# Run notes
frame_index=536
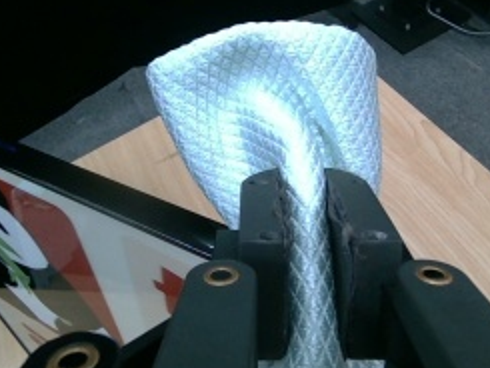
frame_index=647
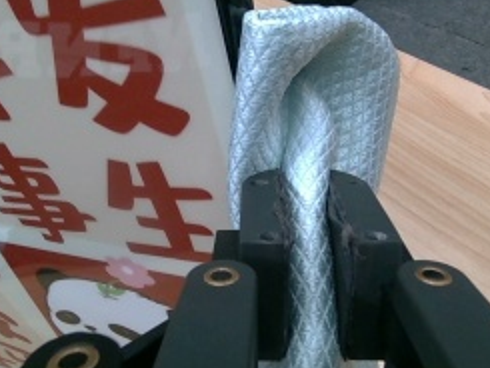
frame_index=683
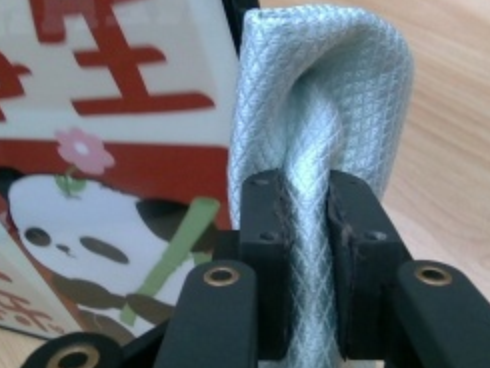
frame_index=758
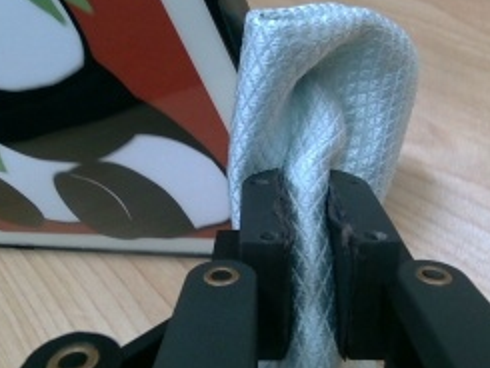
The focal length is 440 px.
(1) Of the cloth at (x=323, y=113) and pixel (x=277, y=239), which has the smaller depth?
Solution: Pixel (x=277, y=239)
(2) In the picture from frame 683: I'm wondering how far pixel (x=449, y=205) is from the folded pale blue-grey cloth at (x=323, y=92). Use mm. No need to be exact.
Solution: About 198 millimetres
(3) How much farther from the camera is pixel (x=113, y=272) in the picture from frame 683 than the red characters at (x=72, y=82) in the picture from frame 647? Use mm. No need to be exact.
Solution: 83 millimetres
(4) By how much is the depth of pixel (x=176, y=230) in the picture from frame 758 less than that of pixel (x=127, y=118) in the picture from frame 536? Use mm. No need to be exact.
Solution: 1209 millimetres
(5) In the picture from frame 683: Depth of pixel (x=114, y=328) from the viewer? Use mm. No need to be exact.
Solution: About 247 millimetres
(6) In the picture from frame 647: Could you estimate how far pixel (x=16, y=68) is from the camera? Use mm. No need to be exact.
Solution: About 115 millimetres
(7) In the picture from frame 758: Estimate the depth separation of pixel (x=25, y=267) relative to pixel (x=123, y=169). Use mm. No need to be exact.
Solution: About 82 millimetres
